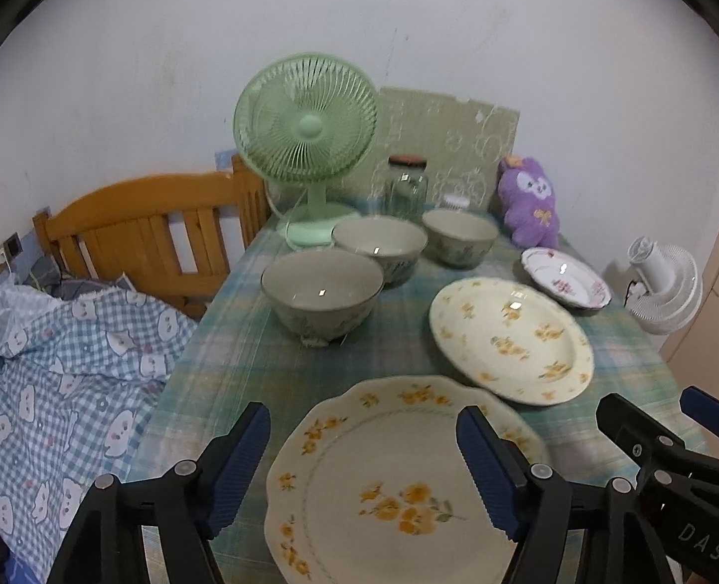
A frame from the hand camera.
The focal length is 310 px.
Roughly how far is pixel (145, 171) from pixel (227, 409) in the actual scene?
72.8 cm.
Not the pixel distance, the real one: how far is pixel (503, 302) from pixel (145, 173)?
87.0 cm.
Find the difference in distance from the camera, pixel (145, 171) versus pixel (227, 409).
36.9 cm.
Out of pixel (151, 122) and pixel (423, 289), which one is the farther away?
Pixel (151, 122).
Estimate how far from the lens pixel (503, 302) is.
37.9 cm.
